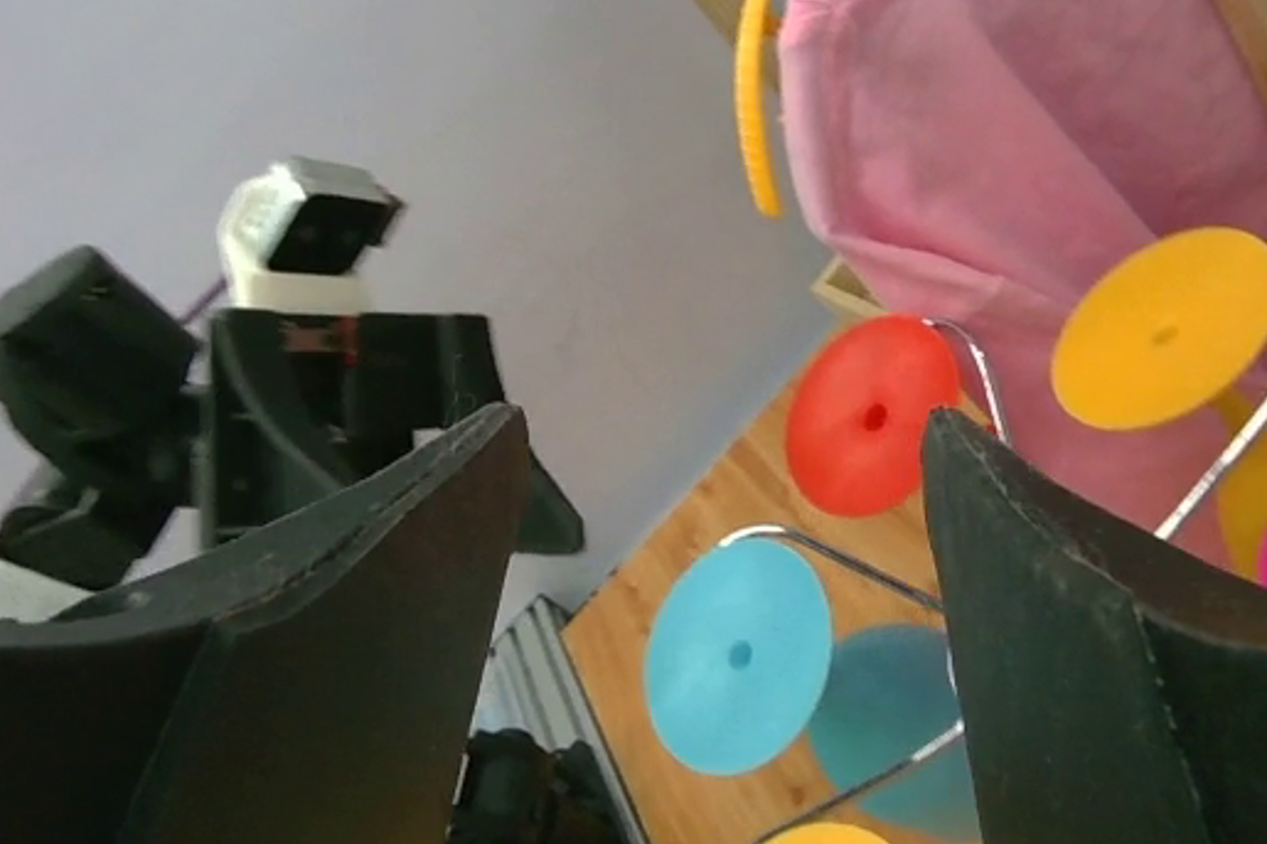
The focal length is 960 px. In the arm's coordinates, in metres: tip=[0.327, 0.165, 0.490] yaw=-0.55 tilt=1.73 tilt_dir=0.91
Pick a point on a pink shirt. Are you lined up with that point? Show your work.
Pink shirt: at (1024, 102)
Going straight down, the gripper lands at: (1101, 790)
Gap right in the picture ≈ 0.054 m, after correcting for the viewing angle (in raw pixels, the point is left of the landing spot)
Gap up in the picture ≈ 0.214 m
Picture right, in the arm's axes = (cos(yaw), sin(yaw)) = (cos(-0.55), sin(-0.55)) = (0.853, -0.523)
Picture up, in the arm's axes = (-sin(yaw), cos(yaw)) = (0.523, 0.853)
Move = gap right * picture right + gap up * picture up = 0.054 * (0.853, -0.523) + 0.214 * (0.523, 0.853) = (0.158, 0.154) m
Target = tip + move = (0.327, 0.165) + (0.158, 0.154) = (0.485, 0.319) m
Length of the move = sqrt(0.158^2 + 0.154^2) = 0.221 m
Lined up (within 0.02 m)? 0.221 >= 0.02, so no
